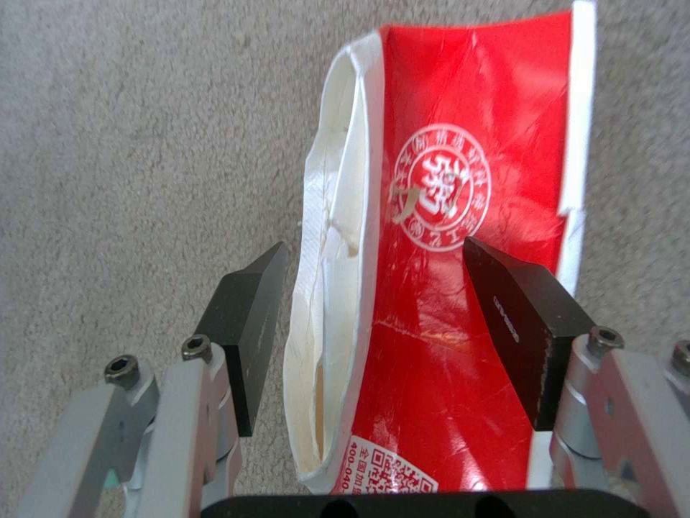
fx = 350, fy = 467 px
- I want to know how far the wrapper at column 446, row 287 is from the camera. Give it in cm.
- 14.2 centimetres.
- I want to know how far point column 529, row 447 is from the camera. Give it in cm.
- 12.5 centimetres.
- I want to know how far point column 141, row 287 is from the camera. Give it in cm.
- 19.5 centimetres.
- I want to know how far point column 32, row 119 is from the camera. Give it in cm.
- 23.2 centimetres.
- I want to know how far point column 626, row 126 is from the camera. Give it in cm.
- 13.0 centimetres.
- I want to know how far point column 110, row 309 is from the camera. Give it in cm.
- 20.0 centimetres.
